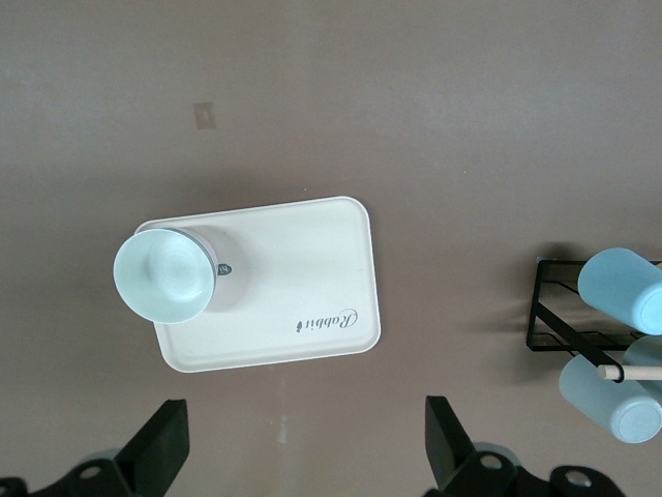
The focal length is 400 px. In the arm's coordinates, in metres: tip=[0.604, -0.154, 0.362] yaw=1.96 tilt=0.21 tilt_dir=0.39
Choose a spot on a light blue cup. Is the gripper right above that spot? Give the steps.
Light blue cup: pixel (619, 284)
Spot straight below the gripper: (325, 218)
Offset right in the picture ≈ 0.303 m
Offset up in the picture ≈ -0.047 m
Picture right, in the arm's axes = (cos(yaw), sin(yaw)) = (cos(1.96), sin(1.96)) = (-0.379, 0.925)
Picture up, in the arm's axes = (-sin(yaw), cos(yaw)) = (-0.925, -0.379)
Move = offset right * picture right + offset up * picture up = 0.303 * (-0.379, 0.925) + (-0.047) * (-0.925, -0.379) = (-0.071, 0.298) m
Target = tip + move = (0.604, -0.154) + (-0.071, 0.298) = (0.533, 0.144) m
Distance to move = sqrt((-0.071)^2 + 0.298^2) = 0.306 m
Lined up (within 0.02 m)? 0.306 >= 0.02, so no
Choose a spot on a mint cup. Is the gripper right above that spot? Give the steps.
Mint cup: pixel (163, 268)
Spot straight below the gripper: (325, 218)
Offset right in the picture ≈ -0.211 m
Offset up in the picture ≈ -0.058 m
Picture right, in the arm's axes = (cos(yaw), sin(yaw)) = (cos(1.96), sin(1.96)) = (-0.379, 0.925)
Picture up, in the arm's axes = (-sin(yaw), cos(yaw)) = (-0.925, -0.379)
Move = offset right * picture right + offset up * picture up = -0.211 * (-0.379, 0.925) + (-0.058) * (-0.925, -0.379) = (0.134, -0.173) m
Target = tip + move = (0.604, -0.154) + (0.134, -0.173) = (0.738, -0.327) m
Distance to move = sqrt(0.134^2 + (-0.173)^2) = 0.219 m
Lined up (within 0.02 m)? 0.219 >= 0.02, so no
